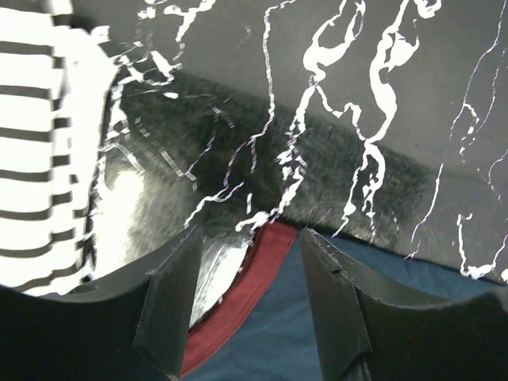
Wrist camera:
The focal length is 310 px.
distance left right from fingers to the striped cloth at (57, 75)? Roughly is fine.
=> Left: 89mm.
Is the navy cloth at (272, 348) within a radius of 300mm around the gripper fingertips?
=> Yep.
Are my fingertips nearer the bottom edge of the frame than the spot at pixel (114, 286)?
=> Nope.
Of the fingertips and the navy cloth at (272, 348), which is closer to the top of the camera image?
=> The fingertips.
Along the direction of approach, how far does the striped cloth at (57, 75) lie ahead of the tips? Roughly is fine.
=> 49mm.
